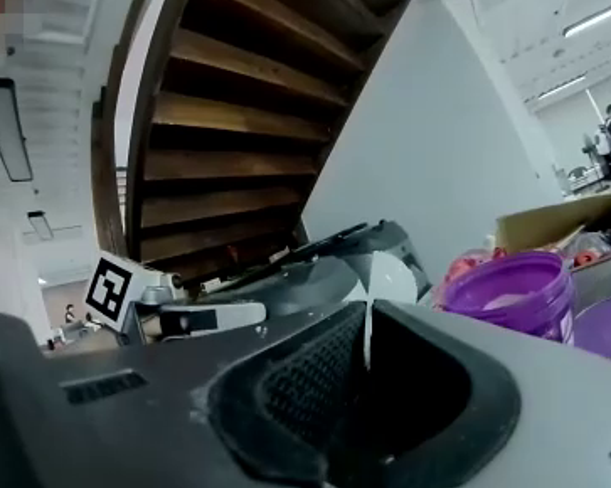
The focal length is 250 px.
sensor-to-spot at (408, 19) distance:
44 in
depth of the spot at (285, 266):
31 in
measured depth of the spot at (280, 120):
55 in
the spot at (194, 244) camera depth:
65 in
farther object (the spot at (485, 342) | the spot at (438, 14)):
the spot at (438, 14)
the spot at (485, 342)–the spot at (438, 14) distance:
74 in
